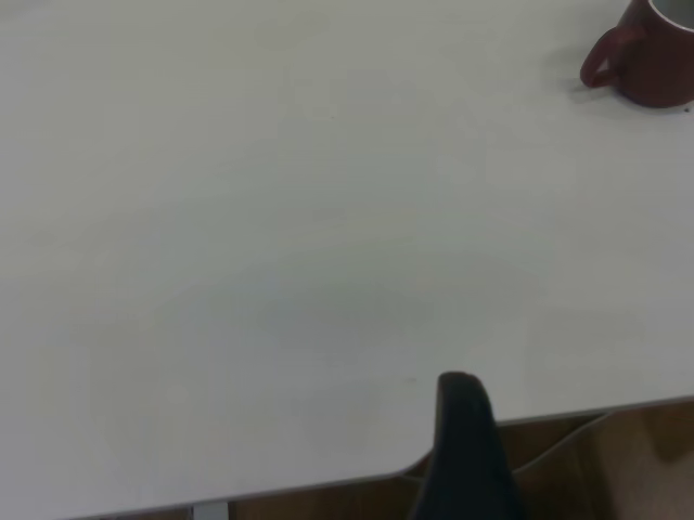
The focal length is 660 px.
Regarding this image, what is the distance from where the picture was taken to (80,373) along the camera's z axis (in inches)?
18.96

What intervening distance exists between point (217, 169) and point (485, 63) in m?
0.258

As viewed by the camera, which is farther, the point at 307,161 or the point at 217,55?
the point at 217,55

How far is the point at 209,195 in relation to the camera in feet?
1.786

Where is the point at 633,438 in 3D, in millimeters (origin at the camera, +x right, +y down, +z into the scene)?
(516, 316, 1241)

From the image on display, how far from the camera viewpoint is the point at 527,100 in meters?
0.585

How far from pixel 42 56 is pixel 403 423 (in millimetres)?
459

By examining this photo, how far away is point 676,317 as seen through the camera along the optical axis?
0.497m

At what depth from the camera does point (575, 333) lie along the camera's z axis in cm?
49.2

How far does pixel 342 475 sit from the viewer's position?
0.451 meters

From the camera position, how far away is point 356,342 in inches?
19.28

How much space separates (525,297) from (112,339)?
1.015 feet

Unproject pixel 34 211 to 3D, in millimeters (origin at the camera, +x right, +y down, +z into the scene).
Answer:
(-257, -45, 538)

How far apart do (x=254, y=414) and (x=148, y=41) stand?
364 mm

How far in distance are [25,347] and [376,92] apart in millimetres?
351

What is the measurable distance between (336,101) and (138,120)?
172 millimetres

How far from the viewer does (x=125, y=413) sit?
469 millimetres

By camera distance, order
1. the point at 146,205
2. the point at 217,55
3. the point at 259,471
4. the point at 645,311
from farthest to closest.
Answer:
the point at 217,55 > the point at 146,205 > the point at 645,311 > the point at 259,471

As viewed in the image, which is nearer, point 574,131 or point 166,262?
point 166,262

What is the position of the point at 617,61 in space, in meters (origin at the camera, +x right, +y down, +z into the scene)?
(0.217, -0.171, 0.553)

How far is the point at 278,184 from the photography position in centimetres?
54.9

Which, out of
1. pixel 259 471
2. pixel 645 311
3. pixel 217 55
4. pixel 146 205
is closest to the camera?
pixel 259 471
